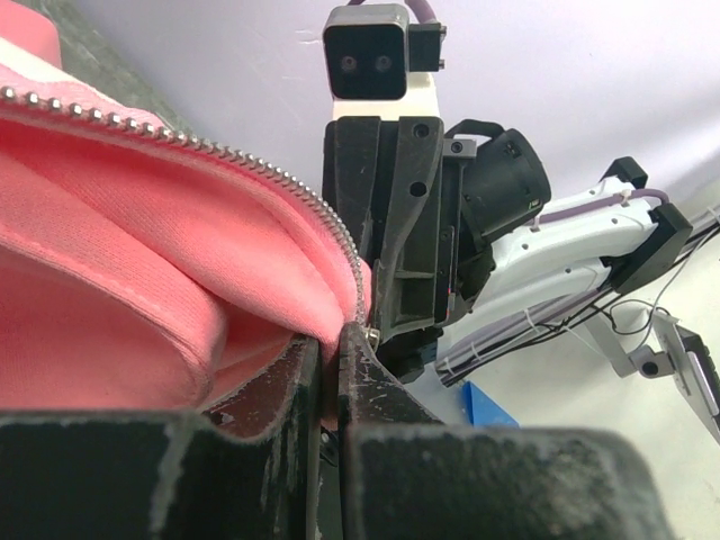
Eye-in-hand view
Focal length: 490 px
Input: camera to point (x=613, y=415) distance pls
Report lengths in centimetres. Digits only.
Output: 121.6
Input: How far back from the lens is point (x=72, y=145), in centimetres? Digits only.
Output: 10.0
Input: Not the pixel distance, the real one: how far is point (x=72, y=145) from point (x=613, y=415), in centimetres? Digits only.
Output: 137.3
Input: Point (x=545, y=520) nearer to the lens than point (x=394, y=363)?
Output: Yes.
